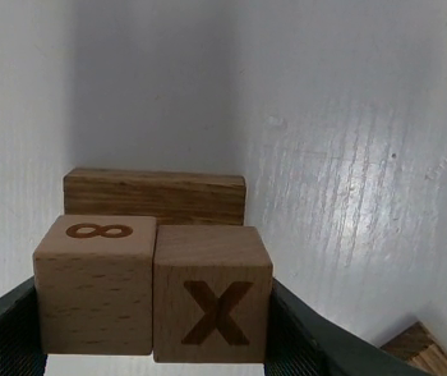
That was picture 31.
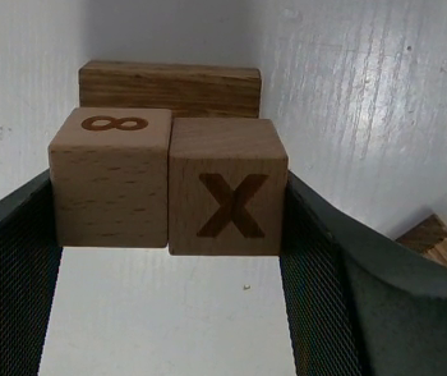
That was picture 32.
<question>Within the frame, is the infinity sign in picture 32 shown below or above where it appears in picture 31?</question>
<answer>Above</answer>
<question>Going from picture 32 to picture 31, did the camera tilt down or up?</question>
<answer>Up</answer>
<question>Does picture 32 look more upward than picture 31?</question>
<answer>No</answer>
